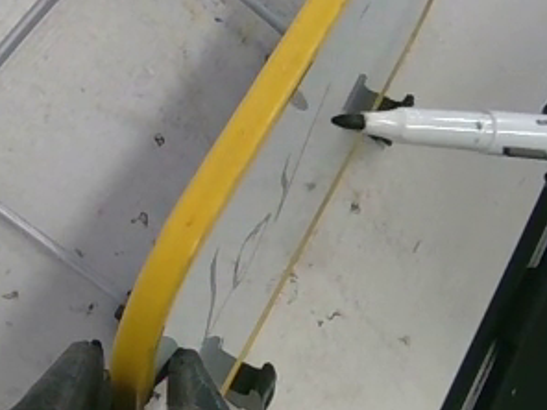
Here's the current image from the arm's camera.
- what is the distance from camera to the spot at 370,244 minus the distance to the spot at 121,202
Use a full sentence.
- The front-to-back separation from the spot at 121,202 back to the spot at 370,244 is 7.6 cm.
- closer one? the spot at 84,226 / the spot at 527,248
Use a full sentence.
- Comparing the spot at 84,226 with the spot at 527,248, the nearer to the camera is the spot at 84,226.
- Tell which is farther away: the spot at 507,100 or the spot at 440,362. Use a full sentence.
- Comparing the spot at 440,362 and the spot at 507,100, the more distant object is the spot at 507,100.
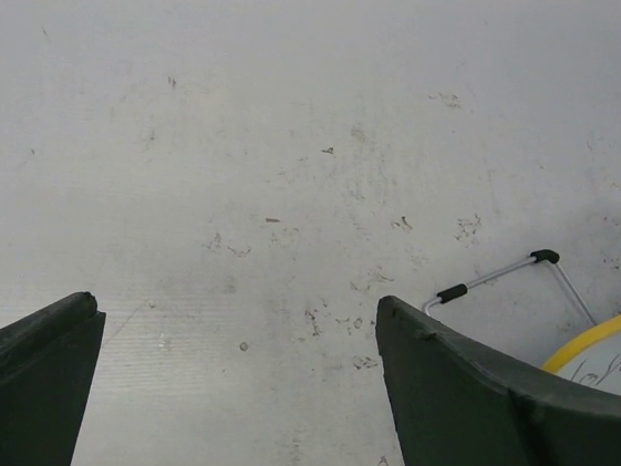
- closer one? the spot at 111,402 / the spot at 503,144
Use a full sentence.
- Comparing the spot at 111,402 with the spot at 503,144, the nearer to the camera is the spot at 111,402.
- Tell which is farther away: the spot at 365,462 or the spot at 505,363. Use a full sentence.
- Comparing the spot at 505,363 and the spot at 365,462, the more distant object is the spot at 365,462.
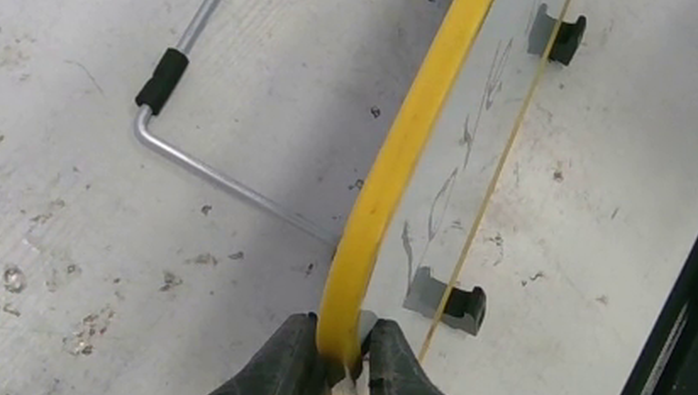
- closer one? the spot at 170,0 / the spot at 617,90
Use a full sentence.
- Comparing the spot at 170,0 with the spot at 617,90, the nearer to the camera is the spot at 170,0.
- Tell which is farther away: the spot at 73,275 or the spot at 371,97. Use a full sentence.
- Comparing the spot at 371,97 and the spot at 73,275, the more distant object is the spot at 371,97.
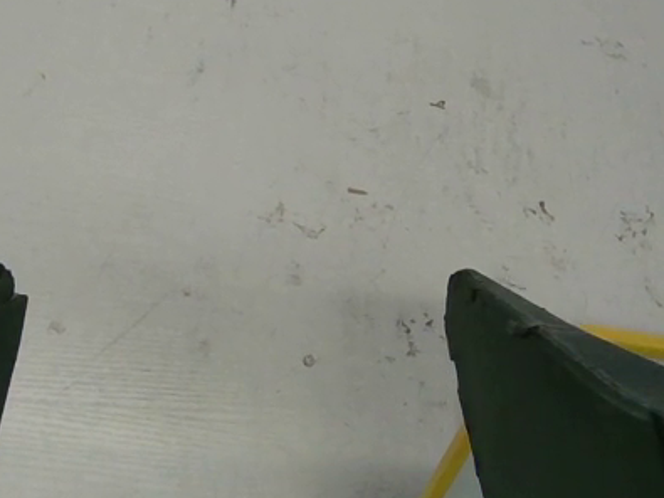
- closer one? the spot at 614,132 / the spot at 148,165
Use a full sentence.
- Comparing the spot at 614,132 with the spot at 148,165, the nearer to the camera is the spot at 148,165.
- Tell which is farther away: the spot at 653,396 or the spot at 148,357. Use a full sentence.
- Comparing the spot at 148,357 and the spot at 653,396, the more distant object is the spot at 148,357.
